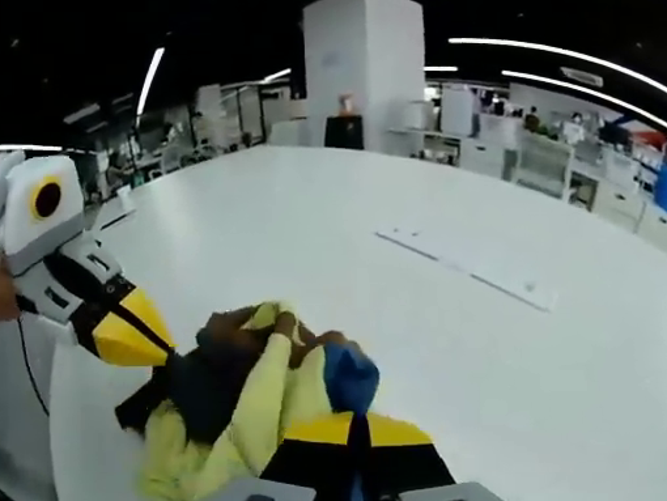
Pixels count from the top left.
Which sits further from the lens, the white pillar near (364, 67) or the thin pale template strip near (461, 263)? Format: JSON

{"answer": "white pillar"}

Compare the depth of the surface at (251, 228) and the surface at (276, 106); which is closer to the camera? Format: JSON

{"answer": "surface at (251, 228)"}

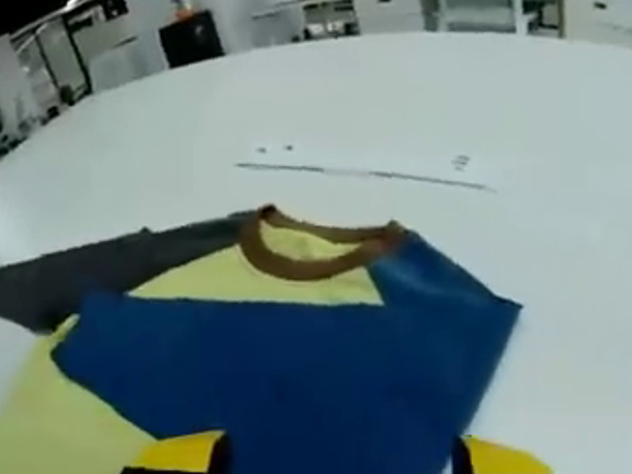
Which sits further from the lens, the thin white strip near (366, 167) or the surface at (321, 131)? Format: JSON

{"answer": "surface at (321, 131)"}

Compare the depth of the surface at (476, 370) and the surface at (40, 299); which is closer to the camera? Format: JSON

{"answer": "surface at (476, 370)"}

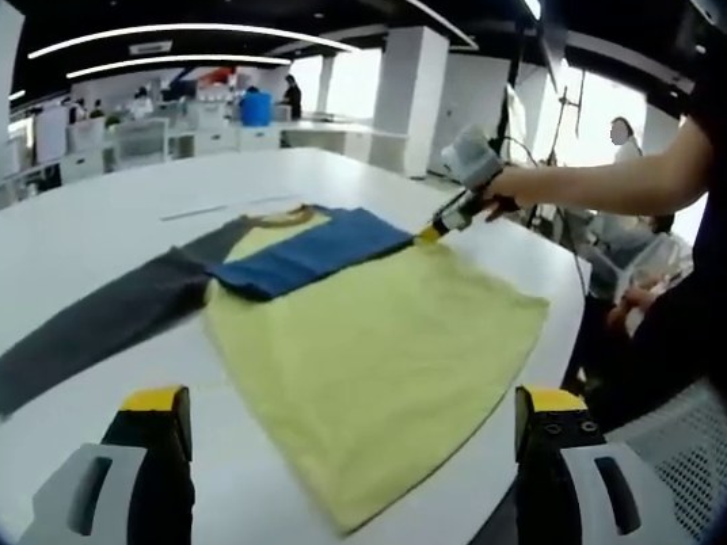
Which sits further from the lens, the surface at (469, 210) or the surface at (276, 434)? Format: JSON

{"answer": "surface at (469, 210)"}

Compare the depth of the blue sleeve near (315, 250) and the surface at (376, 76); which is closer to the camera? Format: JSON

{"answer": "blue sleeve near (315, 250)"}

